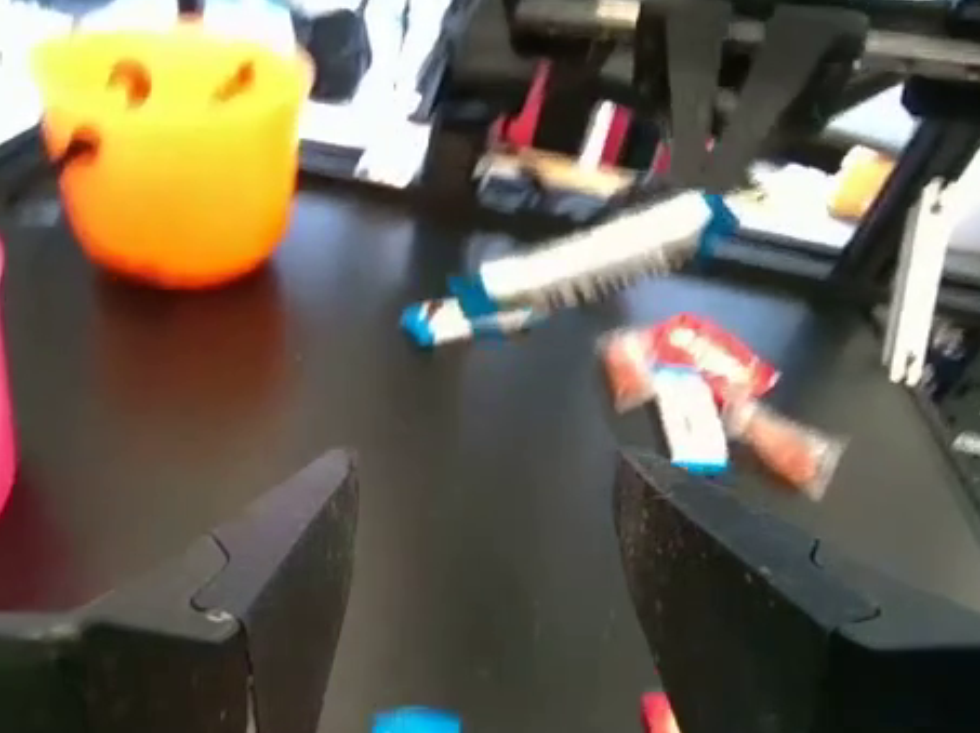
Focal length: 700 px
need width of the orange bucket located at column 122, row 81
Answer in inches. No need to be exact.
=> 6
